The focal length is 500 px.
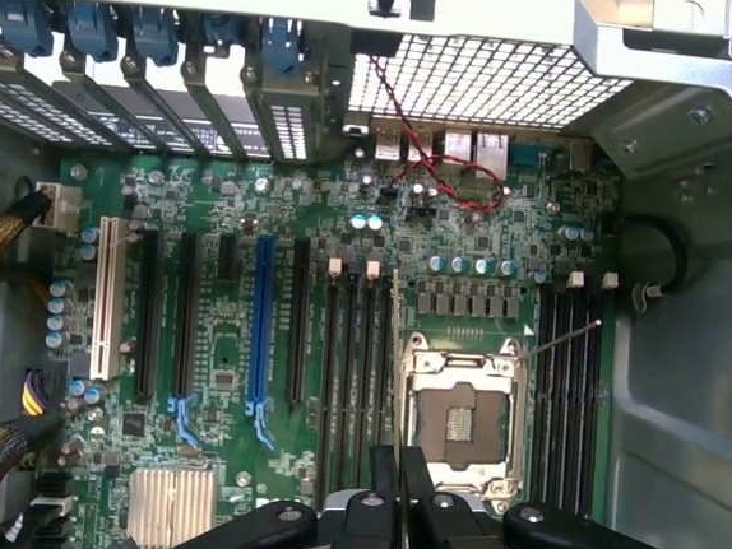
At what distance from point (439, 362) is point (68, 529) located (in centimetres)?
22.2

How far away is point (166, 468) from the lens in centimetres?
27.5

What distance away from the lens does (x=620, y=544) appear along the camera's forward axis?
87mm

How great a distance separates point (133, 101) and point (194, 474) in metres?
0.195

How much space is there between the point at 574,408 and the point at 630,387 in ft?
0.110

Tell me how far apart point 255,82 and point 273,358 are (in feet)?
0.516

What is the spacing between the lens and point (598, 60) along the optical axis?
15.9 cm

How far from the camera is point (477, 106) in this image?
235 mm

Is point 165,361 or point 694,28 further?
point 165,361

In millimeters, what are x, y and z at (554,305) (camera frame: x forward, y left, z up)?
(296, -111, -18)

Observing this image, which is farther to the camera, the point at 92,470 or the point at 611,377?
the point at 611,377

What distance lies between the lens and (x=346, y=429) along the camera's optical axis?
0.929 ft

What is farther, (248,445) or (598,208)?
(598,208)

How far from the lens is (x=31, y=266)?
25.9 centimetres

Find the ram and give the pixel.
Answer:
(395, 344)

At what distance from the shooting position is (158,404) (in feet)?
0.905

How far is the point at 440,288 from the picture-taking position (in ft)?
0.954

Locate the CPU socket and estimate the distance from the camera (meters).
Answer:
(458,409), 0.290 meters

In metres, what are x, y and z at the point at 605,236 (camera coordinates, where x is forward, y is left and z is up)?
(0.302, -0.144, 0.023)
